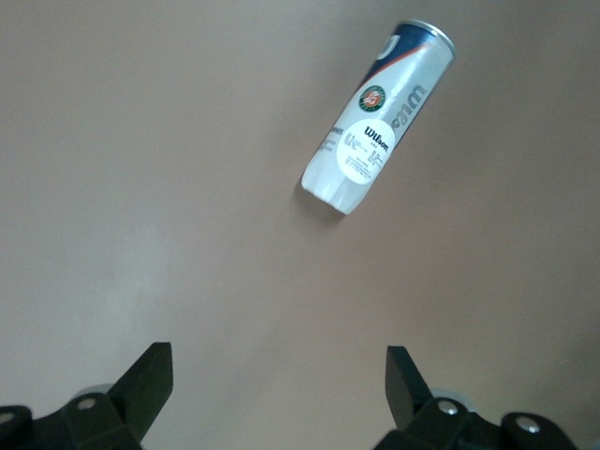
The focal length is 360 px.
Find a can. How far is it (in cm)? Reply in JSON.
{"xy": [415, 56], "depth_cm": 37.8}
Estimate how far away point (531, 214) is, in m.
0.518
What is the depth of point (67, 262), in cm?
43.8
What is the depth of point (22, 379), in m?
0.461
